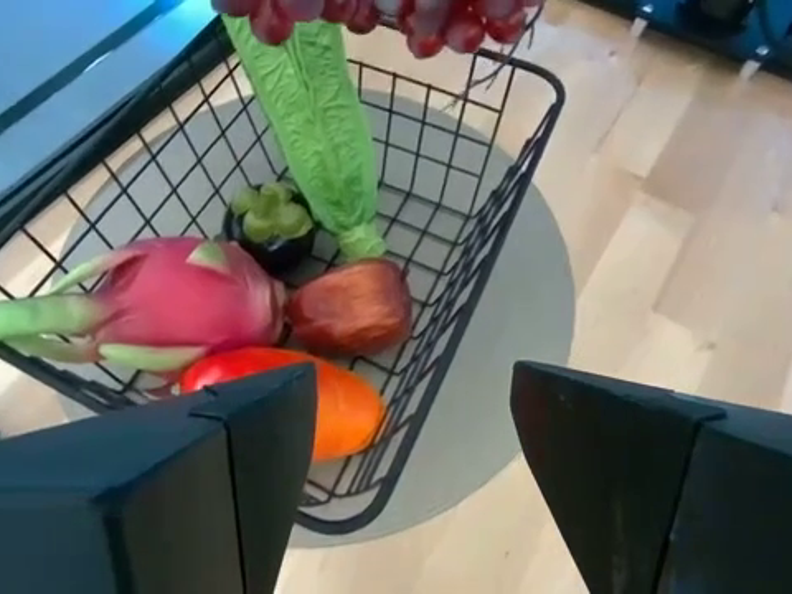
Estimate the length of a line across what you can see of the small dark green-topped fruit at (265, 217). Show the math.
Physical size ≈ 5.5 cm
Edge pixels: (237, 194), (309, 253)
Size in the image = √((309 − 237)² + (253 − 194)²) = 93 px
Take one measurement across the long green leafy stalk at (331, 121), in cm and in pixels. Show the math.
Physical size ≈ 5.6 cm
Edge pixels: (281, 144), (364, 107)
Size in the image = √((364 − 281)² + (144 − 107)²) = 91 px
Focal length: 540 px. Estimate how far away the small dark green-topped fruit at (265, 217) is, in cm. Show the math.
Depth = focal length × physical size ÷ size in the image = 540 × 5.5 ÷ 93 = 31.9 cm
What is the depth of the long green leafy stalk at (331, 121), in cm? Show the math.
Depth = focal length × physical size ÷ size in the image = 540 × 5.6 ÷ 91 = 33.2 cm
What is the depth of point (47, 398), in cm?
34.4
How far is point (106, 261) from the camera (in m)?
0.25
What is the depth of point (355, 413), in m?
0.27
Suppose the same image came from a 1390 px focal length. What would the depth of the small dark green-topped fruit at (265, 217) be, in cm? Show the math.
Depth = focal length × physical size ÷ size in the image = 1390 × 5.5 ÷ 93 = 82.2 cm
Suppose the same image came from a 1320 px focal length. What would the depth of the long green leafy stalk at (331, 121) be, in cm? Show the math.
Depth = focal length × physical size ÷ size in the image = 1320 × 5.6 ÷ 91 = 81.2 cm
